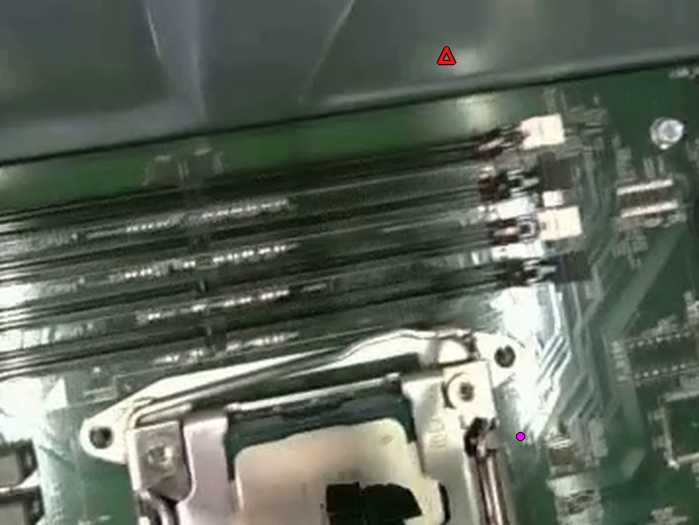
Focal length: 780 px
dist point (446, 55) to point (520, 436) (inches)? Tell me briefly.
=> Close to 3.6 in.
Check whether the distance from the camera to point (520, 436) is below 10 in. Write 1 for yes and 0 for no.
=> 1
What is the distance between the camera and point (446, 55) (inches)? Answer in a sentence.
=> Its depth is about 5.9 in.
